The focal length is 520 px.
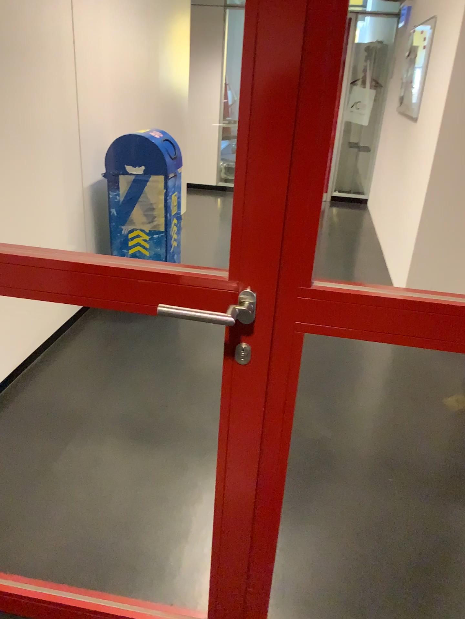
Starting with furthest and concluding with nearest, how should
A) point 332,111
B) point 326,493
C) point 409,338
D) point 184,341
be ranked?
1. point 184,341
2. point 326,493
3. point 409,338
4. point 332,111

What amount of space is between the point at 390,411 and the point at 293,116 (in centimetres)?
198

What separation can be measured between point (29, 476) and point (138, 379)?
773mm

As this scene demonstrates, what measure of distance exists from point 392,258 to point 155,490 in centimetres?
258

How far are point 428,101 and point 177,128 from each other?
7.67 feet

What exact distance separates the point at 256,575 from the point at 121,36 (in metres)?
3.24

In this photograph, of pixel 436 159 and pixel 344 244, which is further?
pixel 436 159

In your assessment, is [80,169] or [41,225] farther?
[80,169]

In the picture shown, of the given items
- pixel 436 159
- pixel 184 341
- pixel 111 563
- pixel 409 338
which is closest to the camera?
pixel 409 338

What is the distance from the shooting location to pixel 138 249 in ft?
10.5

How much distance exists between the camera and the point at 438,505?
196 centimetres

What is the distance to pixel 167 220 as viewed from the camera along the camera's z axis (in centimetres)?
314

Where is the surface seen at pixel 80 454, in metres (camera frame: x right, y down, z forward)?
(-0.62, 0.59, 2.09)

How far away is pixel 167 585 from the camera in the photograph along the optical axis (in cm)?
158

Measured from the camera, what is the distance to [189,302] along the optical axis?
97cm

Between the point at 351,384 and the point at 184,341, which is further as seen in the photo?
the point at 184,341

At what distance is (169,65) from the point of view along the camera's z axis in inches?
173

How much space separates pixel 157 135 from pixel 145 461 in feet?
6.53

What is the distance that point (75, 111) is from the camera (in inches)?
110

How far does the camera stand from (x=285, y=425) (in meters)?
1.08

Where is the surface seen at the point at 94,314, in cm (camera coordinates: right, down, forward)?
(-88, 4, 327)

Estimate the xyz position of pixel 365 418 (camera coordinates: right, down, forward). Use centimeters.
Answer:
(62, 52, 244)

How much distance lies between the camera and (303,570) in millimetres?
1657
